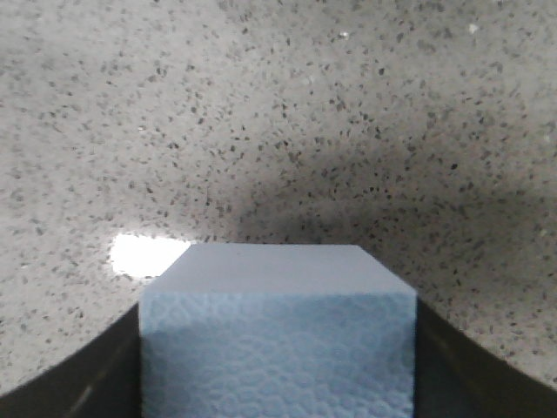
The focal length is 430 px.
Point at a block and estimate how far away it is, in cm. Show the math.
Location: (277, 331)
Opposite edges: (139, 330), (414, 330)
Span in the image = 414 - 139 = 275 px
Actual span: about 5.8 cm
Depth = focal length * actual span / span in the image = 430 * 5.8 / 275 = 9.1 cm
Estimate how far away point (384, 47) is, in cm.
16.4
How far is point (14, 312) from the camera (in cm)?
18.6
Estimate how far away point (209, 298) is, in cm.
9.1
